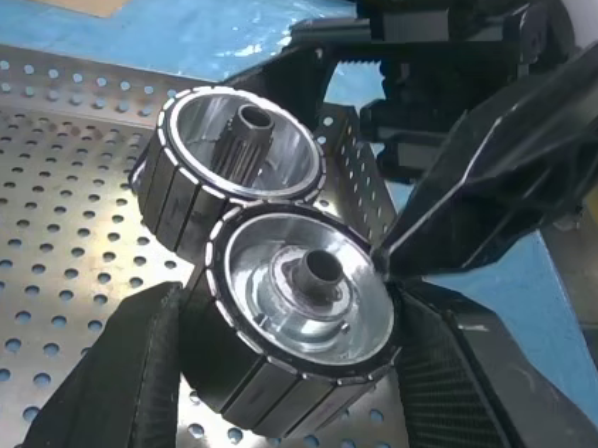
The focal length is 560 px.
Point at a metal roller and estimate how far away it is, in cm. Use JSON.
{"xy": [288, 315], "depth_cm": 9.1}
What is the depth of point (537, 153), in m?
0.095
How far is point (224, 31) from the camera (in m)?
0.545
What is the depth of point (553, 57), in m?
0.152
